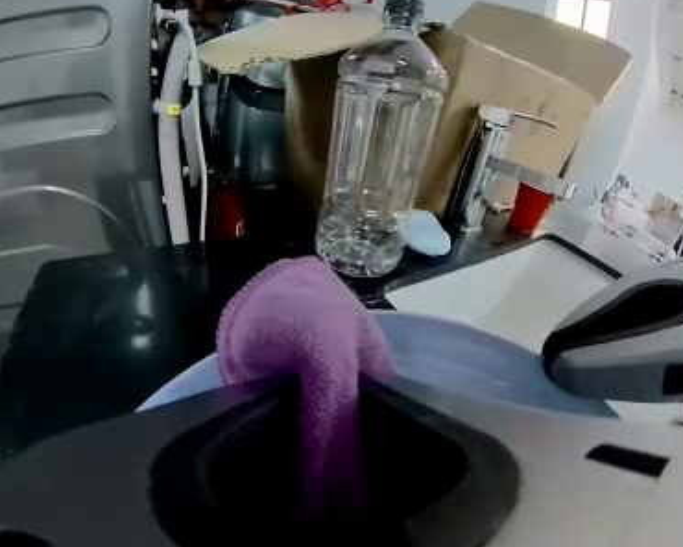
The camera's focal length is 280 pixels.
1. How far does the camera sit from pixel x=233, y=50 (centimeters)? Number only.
24.3
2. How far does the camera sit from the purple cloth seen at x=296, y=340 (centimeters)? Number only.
9.7
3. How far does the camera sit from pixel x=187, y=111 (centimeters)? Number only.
29.3
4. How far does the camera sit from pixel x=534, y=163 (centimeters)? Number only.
46.9
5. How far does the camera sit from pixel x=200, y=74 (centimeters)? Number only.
28.2
